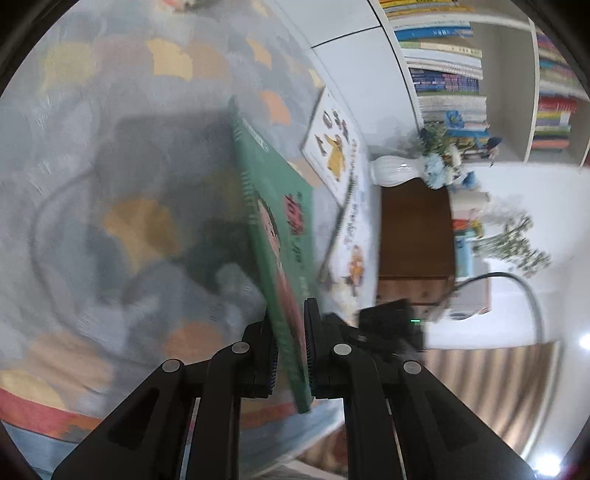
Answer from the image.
[INFO] the patterned rug at (111, 148) distance to camera: 0.097 m.
[INFO] nearer the camera, the brown desk at (413, 229) or the spot at pixel (279, 87): The spot at pixel (279, 87).
[INFO] closer one (the spot at pixel (105, 307), the white vase at (395, 170)): The spot at pixel (105, 307).
[INFO] the brown desk at (413, 229)–the patterned rug at (111, 148) distance: 0.702 m.
[INFO] the spot at pixel (218, 323) camera range: 0.168 m.
